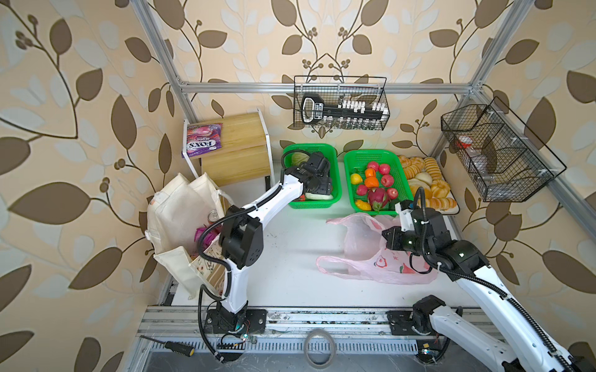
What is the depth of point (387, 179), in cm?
106.8
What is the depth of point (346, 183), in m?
1.018
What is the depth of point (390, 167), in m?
1.123
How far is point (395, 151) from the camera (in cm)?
119.3
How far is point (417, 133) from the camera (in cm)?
112.6
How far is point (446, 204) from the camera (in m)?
1.018
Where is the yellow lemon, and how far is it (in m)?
(355, 179), 1.091 m
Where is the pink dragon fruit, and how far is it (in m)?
(377, 197), 0.967 m
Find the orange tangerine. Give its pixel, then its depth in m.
(371, 181), 1.062 m
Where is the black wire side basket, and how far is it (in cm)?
(507, 162), 73.8 cm
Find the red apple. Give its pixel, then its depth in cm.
(387, 181), 106.8 cm
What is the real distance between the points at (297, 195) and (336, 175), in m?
0.449
